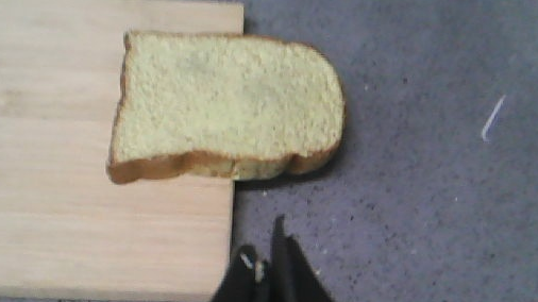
Q1. Please estimate how far the plain bread slice lies ahead of the gripper tips along its pointing axis. Answer in a sentence.
A1. Looking down the gripper's axis, the fingertips are behind the plain bread slice by 20.8 cm.

Q2. Do I correct left or right to get aligned with the plain bread slice? Answer in a sentence.
A2. Measured against the claw, the plain bread slice lies left.

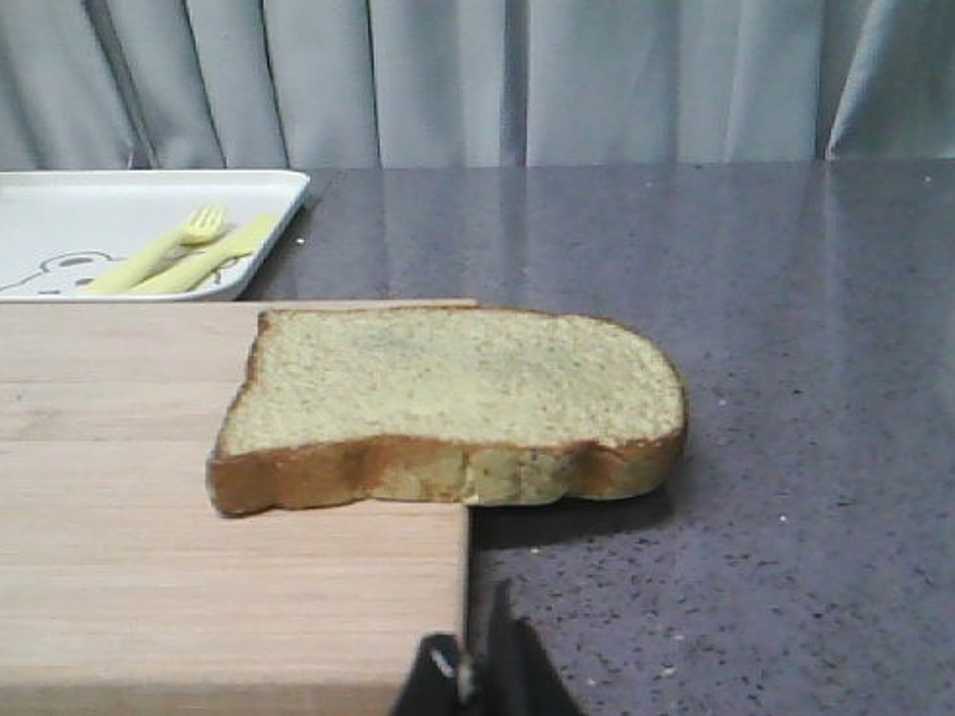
Q3. Please estimate how far the pale yellow fork lies ahead of the gripper tips along its pointing axis. Answer in a sentence.
A3. Looking down the gripper's axis, the fingertips are behind the pale yellow fork by 40.5 cm.

Q4. Do I correct left or right to get aligned with the pale yellow fork? Answer in a sentence.
A4. Measured against the claw, the pale yellow fork lies left.

